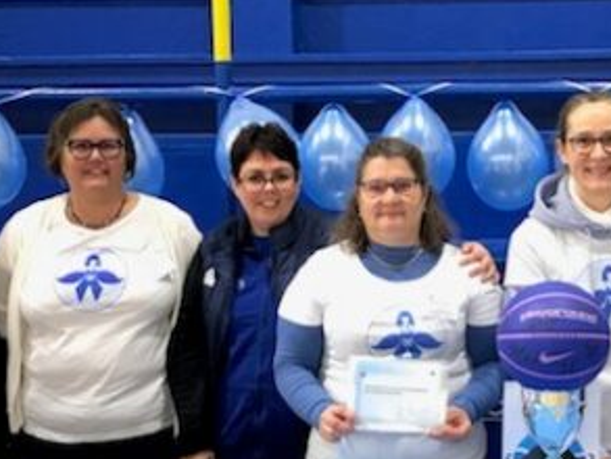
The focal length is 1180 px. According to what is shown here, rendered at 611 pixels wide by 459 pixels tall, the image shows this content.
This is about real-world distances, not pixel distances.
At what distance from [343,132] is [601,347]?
149cm

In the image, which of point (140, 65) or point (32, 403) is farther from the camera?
point (140, 65)

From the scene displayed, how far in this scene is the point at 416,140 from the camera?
3.17 metres

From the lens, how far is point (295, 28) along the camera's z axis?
4.72m

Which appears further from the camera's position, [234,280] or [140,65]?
[140,65]

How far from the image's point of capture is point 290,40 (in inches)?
181

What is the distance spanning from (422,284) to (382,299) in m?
0.08

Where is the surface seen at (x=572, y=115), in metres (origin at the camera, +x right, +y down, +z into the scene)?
(0.49, -0.21, 2.14)

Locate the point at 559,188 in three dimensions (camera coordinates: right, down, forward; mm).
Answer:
(477, -77, 2176)

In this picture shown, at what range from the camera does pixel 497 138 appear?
325cm

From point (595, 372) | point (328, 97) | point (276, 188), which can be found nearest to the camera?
point (595, 372)

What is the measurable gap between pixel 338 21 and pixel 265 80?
1.88 ft

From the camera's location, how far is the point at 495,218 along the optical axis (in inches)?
157

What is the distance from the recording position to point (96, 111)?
8.00 ft

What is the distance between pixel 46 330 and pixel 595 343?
1.14 meters

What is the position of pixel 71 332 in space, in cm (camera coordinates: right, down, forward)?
(-46, 21, 241)

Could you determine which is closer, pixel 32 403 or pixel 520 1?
pixel 32 403

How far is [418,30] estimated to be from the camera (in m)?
4.78

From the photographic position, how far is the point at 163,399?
2.45m

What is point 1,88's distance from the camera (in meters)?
4.67

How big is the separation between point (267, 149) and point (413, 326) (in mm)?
531

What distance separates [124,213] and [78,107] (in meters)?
0.24

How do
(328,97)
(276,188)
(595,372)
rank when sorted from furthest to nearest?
1. (328,97)
2. (276,188)
3. (595,372)
